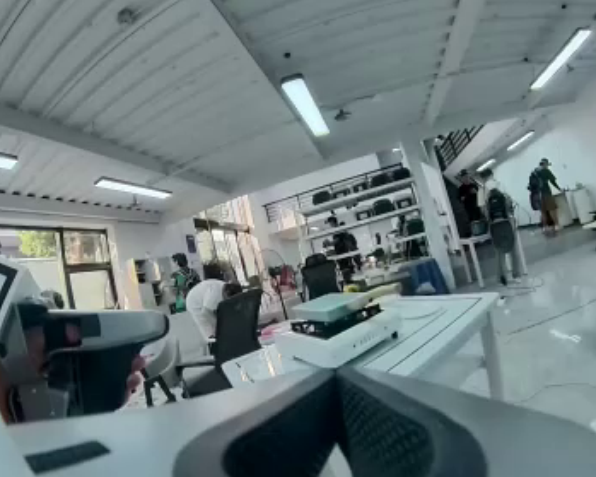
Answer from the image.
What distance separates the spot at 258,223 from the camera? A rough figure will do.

~5.38 metres

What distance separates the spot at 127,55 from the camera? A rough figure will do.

~1.62 metres

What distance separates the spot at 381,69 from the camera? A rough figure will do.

~2.46 metres

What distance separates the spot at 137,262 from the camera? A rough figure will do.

~4.38 metres

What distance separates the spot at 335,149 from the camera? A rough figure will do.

~4.31 metres

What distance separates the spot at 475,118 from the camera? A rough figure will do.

~3.47 metres

